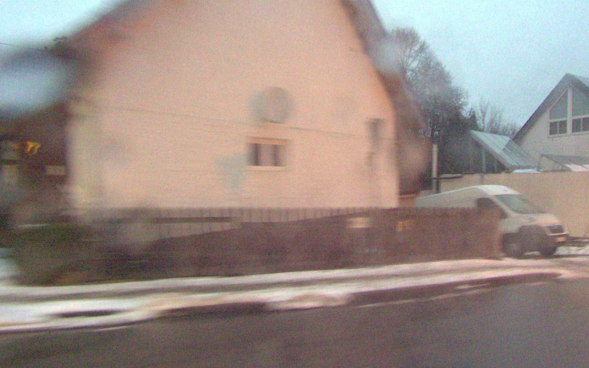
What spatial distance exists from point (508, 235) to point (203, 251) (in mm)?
9199

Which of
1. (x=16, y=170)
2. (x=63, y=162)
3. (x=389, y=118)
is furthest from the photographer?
(x=389, y=118)

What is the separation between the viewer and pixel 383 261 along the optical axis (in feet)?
28.5

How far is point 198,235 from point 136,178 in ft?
5.11

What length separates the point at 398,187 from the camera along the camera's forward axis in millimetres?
17502

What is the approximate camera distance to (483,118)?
23.4 m

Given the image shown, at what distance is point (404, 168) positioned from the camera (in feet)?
59.1

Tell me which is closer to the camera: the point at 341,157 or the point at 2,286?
the point at 2,286

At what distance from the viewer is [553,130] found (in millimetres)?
32451

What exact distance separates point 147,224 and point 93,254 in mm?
1039

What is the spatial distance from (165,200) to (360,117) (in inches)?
274

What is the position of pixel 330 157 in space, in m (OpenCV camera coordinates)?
(1.04, -0.73, 11.82)

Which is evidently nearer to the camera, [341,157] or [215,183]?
[215,183]

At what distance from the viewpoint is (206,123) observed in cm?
898

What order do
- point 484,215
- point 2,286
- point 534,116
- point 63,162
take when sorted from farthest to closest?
1. point 534,116
2. point 484,215
3. point 63,162
4. point 2,286

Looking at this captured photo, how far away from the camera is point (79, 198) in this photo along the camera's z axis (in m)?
8.05

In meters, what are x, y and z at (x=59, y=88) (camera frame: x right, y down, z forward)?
(-3.97, -1.56, 7.52)

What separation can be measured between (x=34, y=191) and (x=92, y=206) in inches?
130

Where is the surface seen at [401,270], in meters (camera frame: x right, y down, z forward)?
(2.19, 1.70, 8.26)

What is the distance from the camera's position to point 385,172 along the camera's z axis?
13894 millimetres

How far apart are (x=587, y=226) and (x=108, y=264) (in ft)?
49.6

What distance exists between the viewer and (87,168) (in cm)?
799

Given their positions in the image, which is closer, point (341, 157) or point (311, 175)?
point (311, 175)
